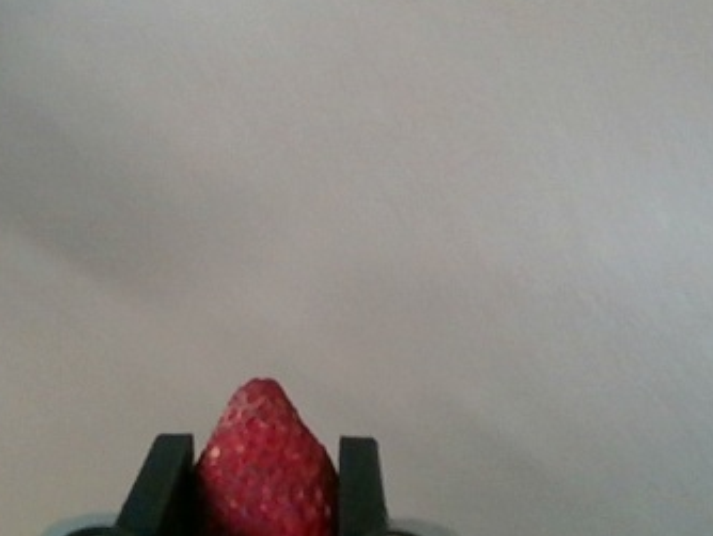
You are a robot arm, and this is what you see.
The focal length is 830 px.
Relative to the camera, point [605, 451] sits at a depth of 293 millimetres.
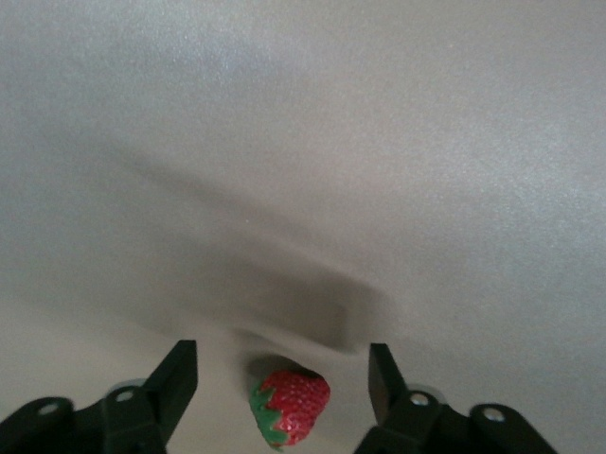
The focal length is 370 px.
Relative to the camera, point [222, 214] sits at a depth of 156 millimetres.
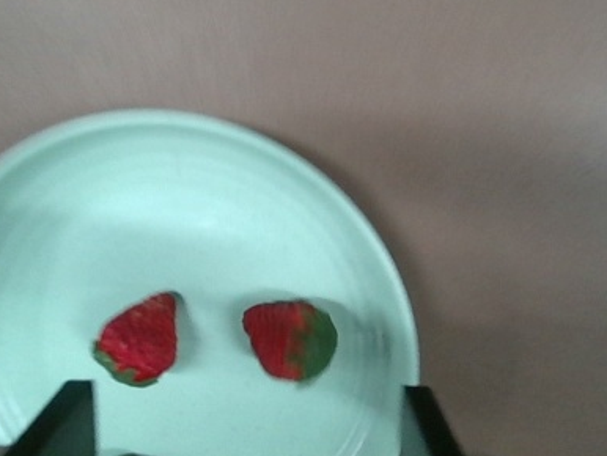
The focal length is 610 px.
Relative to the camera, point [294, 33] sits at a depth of 232 millimetres.
